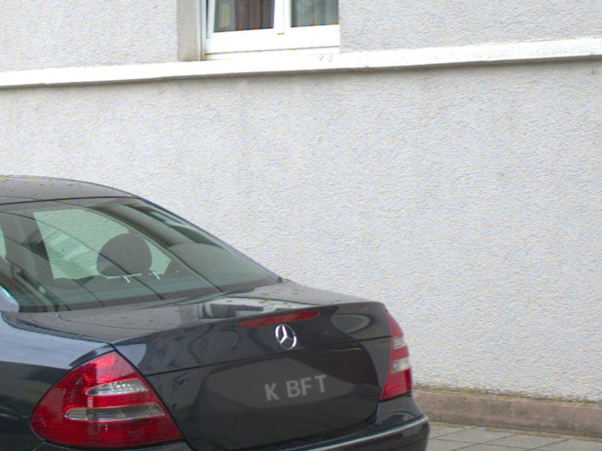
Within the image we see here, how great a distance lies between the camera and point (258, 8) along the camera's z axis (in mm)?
12073

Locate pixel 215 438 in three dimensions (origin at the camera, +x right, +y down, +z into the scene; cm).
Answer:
(-27, 66, 658)

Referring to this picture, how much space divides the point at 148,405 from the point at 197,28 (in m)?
5.60

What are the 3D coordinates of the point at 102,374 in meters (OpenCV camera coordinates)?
(-0.60, 0.45, 6.38)

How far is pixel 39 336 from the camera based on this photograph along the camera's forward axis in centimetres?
656

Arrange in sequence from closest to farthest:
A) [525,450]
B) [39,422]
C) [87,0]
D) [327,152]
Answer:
[39,422] < [525,450] < [327,152] < [87,0]

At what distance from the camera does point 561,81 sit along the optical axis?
391 inches

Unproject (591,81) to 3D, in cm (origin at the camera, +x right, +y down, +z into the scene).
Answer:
(135, -67, 983)

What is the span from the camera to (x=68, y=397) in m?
6.30

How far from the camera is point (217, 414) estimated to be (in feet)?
21.7

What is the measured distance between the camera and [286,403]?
6705mm

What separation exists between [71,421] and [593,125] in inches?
165

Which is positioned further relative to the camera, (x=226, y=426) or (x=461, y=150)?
(x=461, y=150)

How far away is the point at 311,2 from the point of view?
37.9ft

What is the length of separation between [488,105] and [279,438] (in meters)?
3.92

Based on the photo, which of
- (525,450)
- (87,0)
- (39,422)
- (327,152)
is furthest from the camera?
(87,0)

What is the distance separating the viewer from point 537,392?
10.2 metres

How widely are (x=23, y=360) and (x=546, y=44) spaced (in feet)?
13.6

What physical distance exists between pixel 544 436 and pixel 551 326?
1.70ft

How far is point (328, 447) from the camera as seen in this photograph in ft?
22.3

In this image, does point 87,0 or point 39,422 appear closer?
point 39,422

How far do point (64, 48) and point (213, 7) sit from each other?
45.5 inches
